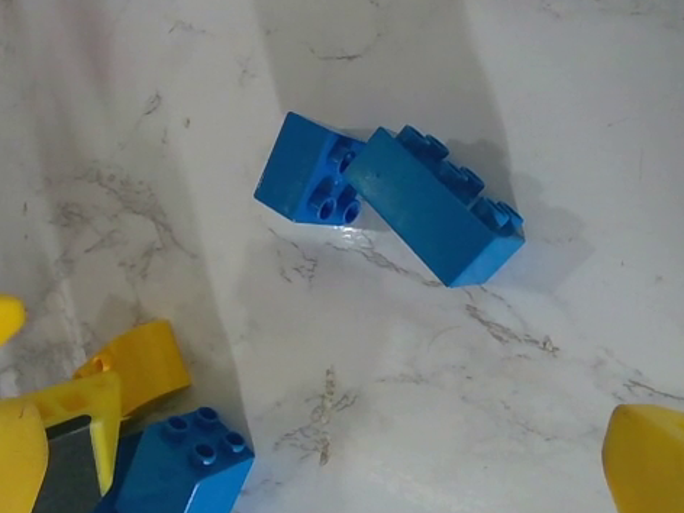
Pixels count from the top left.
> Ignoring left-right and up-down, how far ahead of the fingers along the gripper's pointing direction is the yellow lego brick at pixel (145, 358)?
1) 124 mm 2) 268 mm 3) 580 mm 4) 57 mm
1)
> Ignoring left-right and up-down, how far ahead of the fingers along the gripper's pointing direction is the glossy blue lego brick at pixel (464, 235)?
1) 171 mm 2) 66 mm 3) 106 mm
2)
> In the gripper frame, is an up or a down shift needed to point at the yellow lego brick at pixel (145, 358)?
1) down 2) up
1)
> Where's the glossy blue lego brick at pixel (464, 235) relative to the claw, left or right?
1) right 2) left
1)
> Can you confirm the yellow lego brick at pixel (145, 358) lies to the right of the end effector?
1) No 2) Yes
1)
